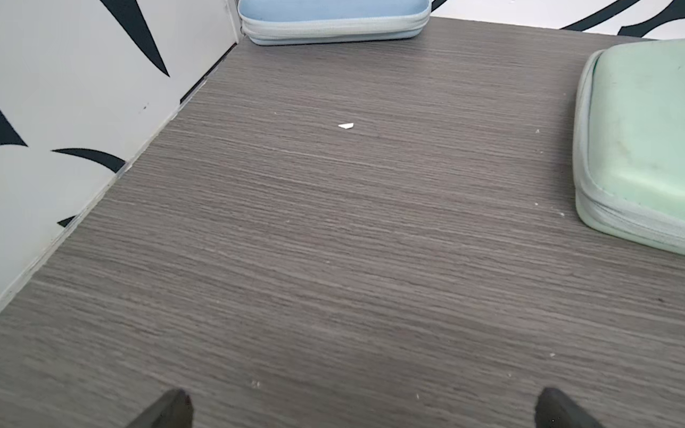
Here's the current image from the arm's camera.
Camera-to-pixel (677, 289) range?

About 17.7 cm

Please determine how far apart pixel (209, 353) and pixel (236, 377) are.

About 1.8 cm

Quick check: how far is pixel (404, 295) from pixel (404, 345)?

About 2.4 cm

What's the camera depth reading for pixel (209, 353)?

About 17.0 cm

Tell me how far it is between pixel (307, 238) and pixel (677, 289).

About 19.4 cm

